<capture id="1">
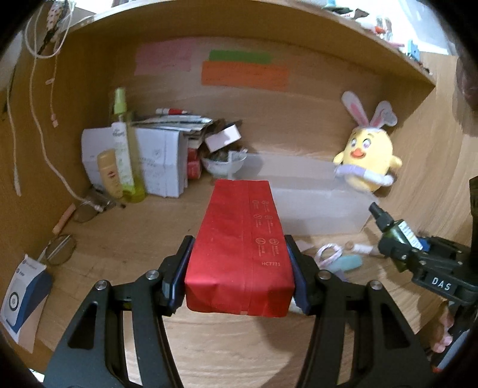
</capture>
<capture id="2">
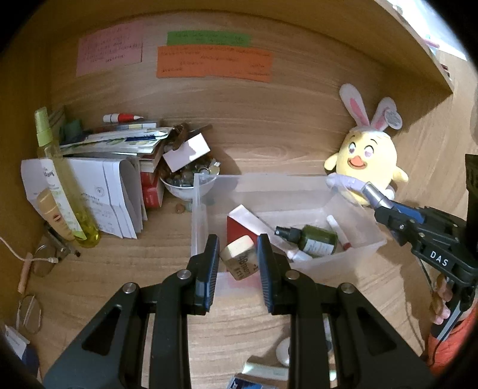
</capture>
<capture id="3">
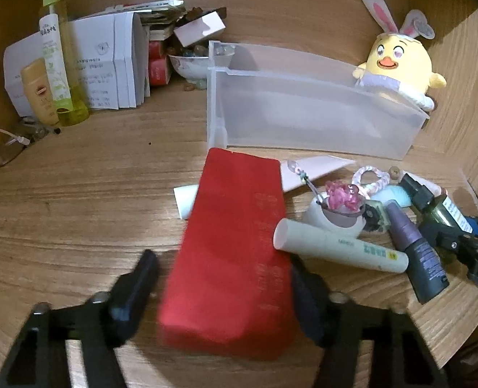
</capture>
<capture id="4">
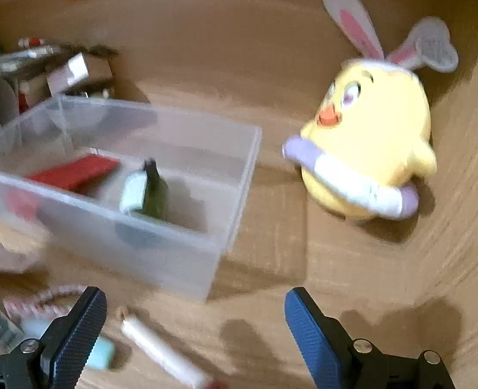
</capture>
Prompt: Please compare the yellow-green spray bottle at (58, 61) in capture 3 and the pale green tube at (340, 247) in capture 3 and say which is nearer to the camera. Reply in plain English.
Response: Should be the pale green tube.

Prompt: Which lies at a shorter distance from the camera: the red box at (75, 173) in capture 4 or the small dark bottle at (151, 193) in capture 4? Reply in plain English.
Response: The small dark bottle, I think.

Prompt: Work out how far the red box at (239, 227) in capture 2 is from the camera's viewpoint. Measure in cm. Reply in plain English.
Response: 27.8 cm from the camera.

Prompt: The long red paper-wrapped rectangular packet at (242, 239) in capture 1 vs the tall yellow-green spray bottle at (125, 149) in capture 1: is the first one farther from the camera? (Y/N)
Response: N

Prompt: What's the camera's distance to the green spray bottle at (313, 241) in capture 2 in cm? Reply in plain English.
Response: Roughly 23.5 cm from the viewpoint.

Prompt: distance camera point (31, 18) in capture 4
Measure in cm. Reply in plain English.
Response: 28.6 cm.

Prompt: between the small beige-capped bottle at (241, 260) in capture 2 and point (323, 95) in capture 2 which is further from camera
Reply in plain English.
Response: Point (323, 95) in capture 2 is more distant.

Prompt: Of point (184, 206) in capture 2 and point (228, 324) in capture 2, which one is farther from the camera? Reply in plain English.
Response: Point (184, 206) in capture 2 is further away.

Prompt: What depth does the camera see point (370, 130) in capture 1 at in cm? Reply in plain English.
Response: It's roughly 36.4 cm from the lens.

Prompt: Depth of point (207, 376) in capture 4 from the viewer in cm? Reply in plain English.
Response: The camera is 13.5 cm from point (207, 376) in capture 4.

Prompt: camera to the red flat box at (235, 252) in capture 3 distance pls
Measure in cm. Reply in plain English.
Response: 10.3 cm from the camera.

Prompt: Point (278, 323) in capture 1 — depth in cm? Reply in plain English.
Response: Depth: 15.9 cm.

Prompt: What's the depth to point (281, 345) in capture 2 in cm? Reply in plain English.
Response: Approximately 15.1 cm.

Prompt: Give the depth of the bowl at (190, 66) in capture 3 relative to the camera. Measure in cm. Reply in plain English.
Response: That's 28.3 cm.

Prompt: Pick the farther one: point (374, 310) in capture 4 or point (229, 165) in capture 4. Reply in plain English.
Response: That's point (229, 165) in capture 4.

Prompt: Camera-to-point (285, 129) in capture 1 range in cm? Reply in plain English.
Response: 45.7 cm or so.

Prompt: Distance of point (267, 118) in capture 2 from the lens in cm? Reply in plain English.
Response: 34.7 cm from the camera.

